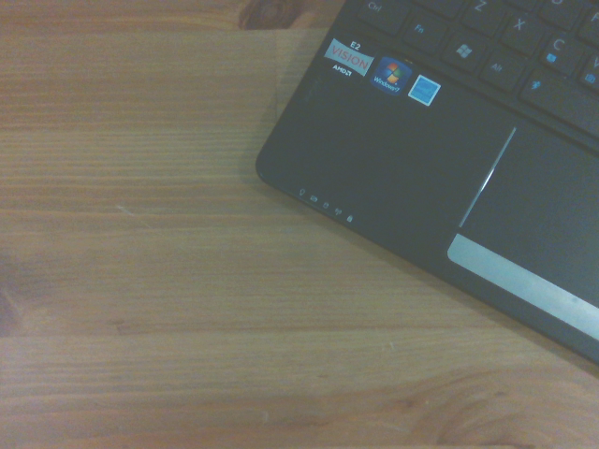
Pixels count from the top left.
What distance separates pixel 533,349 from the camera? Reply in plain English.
The camera is separated from pixel 533,349 by 9.5 in.

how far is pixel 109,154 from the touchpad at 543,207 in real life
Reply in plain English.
The real-world distance between the touchpad at 543,207 and pixel 109,154 is approximately 7.6 in.

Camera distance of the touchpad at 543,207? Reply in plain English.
The image puts the touchpad at 543,207 at a depth of 9.6 in.

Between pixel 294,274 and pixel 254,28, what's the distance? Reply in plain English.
The segment joining pixel 294,274 and pixel 254,28 has a length of 4.7 in.

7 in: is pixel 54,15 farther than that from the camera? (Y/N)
Y

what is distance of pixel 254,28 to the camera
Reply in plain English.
The distance between the lens and pixel 254,28 is 10.6 in.

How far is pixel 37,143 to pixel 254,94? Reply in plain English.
Going straight from pixel 37,143 to pixel 254,94 covers 4.0 in.

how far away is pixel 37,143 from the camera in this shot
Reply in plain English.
The estimated depth of pixel 37,143 from the camera is 10.4 in.

